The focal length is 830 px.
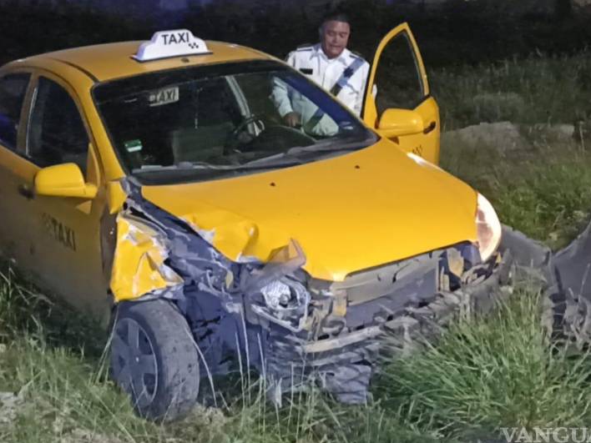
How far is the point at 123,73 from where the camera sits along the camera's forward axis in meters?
4.28

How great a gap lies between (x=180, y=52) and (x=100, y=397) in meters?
2.00

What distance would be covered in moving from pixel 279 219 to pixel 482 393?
3.50 feet

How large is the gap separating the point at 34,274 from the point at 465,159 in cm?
411

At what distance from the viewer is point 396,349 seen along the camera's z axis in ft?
11.2

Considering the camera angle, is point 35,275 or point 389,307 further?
point 35,275

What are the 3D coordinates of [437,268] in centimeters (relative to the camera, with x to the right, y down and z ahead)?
(60, 20, 356)

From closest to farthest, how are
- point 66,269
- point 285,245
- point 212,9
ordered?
point 285,245 < point 66,269 < point 212,9

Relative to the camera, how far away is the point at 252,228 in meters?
3.45

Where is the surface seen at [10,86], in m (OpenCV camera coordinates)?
(-1.69, -0.80, 4.80)

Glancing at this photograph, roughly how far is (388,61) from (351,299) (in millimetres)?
14604

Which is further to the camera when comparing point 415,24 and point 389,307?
point 415,24

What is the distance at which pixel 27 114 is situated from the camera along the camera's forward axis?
14.6 ft

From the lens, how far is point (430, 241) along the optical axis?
11.6ft

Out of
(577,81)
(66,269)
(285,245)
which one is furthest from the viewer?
(577,81)

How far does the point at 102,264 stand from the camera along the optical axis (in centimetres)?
382

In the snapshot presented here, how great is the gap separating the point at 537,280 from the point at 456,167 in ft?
10.2

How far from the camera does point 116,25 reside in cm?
2045

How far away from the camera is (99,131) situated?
13.0 feet

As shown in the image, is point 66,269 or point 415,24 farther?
point 415,24

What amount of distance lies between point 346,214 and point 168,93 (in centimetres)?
131

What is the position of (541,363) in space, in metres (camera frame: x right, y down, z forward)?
(0.98, 0.57, 3.41)

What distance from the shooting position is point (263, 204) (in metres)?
3.62
